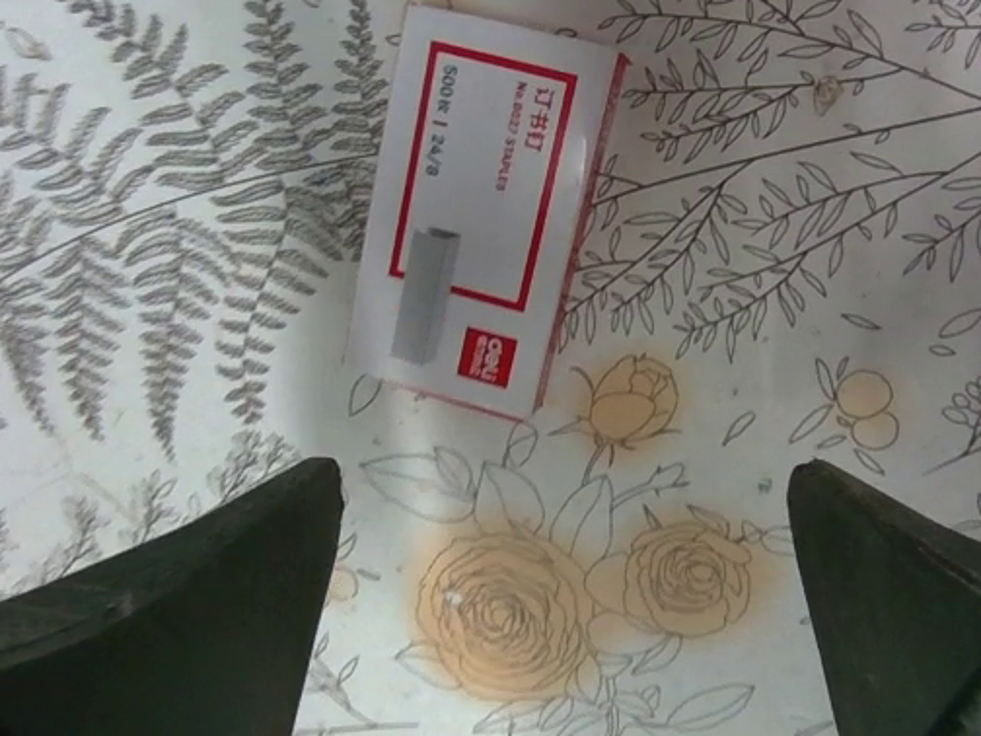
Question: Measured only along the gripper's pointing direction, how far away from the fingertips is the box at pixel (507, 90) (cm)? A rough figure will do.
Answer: 5 centimeters.

